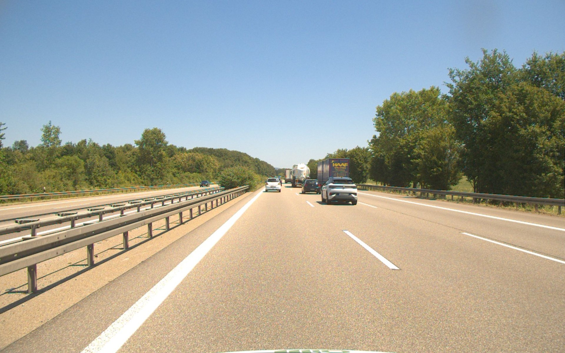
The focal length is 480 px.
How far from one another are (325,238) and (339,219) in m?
5.59

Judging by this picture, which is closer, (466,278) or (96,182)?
(466,278)

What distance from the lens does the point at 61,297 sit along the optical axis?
19.9ft

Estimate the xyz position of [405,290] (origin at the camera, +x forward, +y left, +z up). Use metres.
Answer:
(6.56, -1.63, -1.54)

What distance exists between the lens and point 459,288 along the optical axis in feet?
21.9

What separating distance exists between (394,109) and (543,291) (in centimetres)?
6129

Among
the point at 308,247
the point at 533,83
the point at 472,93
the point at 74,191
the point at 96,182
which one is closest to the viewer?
the point at 308,247

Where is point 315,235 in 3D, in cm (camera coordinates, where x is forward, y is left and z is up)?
(1279, -76, -159)

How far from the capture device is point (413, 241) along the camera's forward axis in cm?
1170

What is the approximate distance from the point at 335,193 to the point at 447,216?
812cm

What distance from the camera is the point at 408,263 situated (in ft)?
28.4

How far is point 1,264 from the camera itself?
5.10 metres

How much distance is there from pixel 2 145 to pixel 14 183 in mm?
3982

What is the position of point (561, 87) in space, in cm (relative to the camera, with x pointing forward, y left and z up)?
(3426, -1981, 592)

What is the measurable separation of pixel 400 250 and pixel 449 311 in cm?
466

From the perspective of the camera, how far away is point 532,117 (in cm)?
3207

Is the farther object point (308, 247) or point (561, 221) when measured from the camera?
point (561, 221)

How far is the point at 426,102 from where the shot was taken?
65624 mm

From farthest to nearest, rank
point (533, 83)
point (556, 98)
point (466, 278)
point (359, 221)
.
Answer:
point (533, 83)
point (556, 98)
point (359, 221)
point (466, 278)

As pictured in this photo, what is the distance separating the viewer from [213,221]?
16425 millimetres

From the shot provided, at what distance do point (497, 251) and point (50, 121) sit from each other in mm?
59814

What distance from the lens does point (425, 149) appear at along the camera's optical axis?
175 ft

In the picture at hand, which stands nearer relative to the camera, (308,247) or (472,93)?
(308,247)
